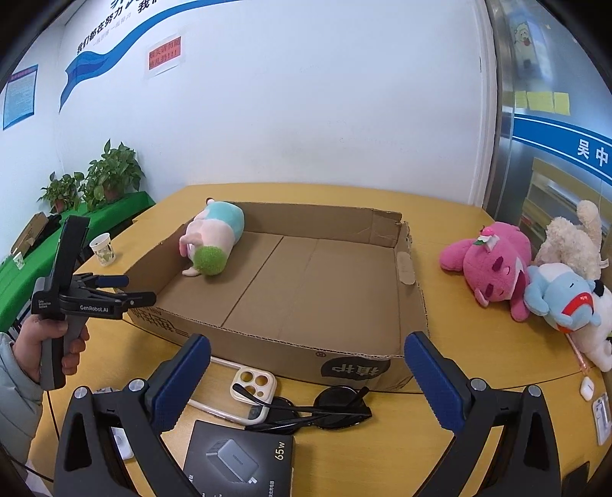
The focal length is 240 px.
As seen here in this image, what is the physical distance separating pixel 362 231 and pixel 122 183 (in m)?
1.217

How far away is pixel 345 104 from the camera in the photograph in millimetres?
698

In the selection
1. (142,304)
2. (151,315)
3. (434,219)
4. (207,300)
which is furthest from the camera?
(434,219)

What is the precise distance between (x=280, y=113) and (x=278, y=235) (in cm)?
56.2

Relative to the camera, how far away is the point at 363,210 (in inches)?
18.71

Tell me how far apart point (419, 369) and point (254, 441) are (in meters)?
0.166

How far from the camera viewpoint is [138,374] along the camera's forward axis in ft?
0.813

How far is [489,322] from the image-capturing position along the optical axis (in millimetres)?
308

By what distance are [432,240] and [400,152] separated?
42.6cm

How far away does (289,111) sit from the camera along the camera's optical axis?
75.3cm

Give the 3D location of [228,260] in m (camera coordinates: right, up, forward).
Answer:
(-0.160, 0.010, 0.464)

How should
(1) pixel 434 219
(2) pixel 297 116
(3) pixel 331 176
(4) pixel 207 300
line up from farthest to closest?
(3) pixel 331 176 > (2) pixel 297 116 > (1) pixel 434 219 > (4) pixel 207 300

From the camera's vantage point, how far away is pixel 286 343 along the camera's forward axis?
21.2 centimetres

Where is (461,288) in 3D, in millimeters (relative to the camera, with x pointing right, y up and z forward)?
(301, -45, 383)

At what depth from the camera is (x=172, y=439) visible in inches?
7.19

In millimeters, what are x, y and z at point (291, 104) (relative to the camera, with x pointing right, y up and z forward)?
(-57, 607, 733)

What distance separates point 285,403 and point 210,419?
3.64 inches

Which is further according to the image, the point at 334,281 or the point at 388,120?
the point at 388,120

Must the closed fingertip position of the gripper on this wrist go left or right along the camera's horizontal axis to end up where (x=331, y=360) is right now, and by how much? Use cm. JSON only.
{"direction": "right", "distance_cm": 2.3}

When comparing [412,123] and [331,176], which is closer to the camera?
[412,123]

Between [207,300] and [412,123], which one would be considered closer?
[207,300]

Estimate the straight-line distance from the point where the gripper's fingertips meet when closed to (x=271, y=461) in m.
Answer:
0.138

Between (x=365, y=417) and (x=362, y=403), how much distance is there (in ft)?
0.058

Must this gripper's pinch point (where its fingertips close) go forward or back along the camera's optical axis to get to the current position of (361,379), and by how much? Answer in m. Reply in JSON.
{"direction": "forward", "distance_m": 0.098}

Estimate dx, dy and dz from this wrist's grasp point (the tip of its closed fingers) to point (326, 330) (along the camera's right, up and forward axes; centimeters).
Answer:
(2.7, -5.5, 19.0)

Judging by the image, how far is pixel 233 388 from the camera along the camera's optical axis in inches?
9.24

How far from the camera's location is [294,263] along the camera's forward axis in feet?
1.476
